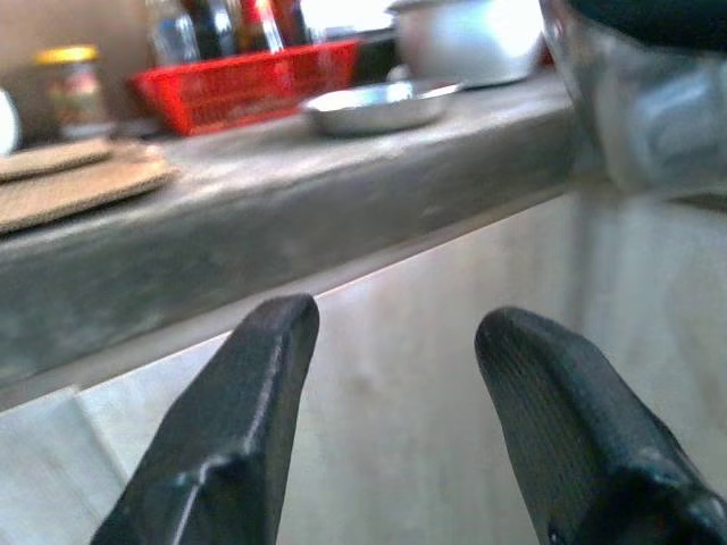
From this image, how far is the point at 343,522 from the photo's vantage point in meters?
0.47

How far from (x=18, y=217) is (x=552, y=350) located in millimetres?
315

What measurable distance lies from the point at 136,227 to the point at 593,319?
51.1cm

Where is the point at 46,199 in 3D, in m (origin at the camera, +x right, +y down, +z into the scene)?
(-0.237, -0.052, 0.340)

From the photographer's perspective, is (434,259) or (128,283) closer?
(128,283)

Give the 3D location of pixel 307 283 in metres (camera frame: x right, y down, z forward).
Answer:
(-0.045, 0.010, 0.349)

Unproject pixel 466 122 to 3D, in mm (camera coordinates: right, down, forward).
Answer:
(90, -135, 421)

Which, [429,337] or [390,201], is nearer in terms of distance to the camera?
[390,201]

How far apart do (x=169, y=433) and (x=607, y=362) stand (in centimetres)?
6.5

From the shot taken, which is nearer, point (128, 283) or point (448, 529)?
point (128, 283)

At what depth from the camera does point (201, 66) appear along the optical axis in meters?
0.56

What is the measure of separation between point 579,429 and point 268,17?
0.69m

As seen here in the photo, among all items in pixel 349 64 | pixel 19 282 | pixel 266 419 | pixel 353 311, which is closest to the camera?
pixel 266 419

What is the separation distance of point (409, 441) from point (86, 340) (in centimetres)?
31.9

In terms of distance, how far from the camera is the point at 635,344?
52.5cm

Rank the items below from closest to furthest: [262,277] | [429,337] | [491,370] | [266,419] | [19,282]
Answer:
[266,419] < [491,370] < [19,282] < [262,277] < [429,337]

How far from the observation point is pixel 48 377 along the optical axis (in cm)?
28.0

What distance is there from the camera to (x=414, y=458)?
1.606ft

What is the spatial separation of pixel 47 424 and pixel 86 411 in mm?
22

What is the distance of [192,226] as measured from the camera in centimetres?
29.3

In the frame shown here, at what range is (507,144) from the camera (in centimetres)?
40.2

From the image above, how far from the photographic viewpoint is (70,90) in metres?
0.63

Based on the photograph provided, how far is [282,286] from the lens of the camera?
33.9 cm
